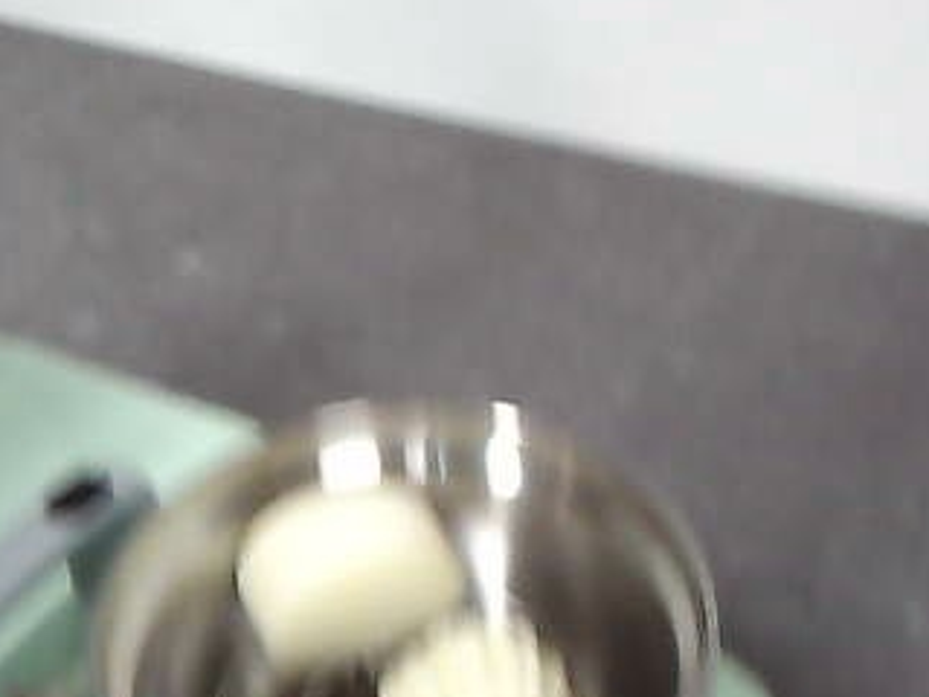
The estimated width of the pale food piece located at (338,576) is 6.0 cm.
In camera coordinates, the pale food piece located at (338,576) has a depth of 36.4 cm.
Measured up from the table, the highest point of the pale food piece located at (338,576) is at 12.6 cm.
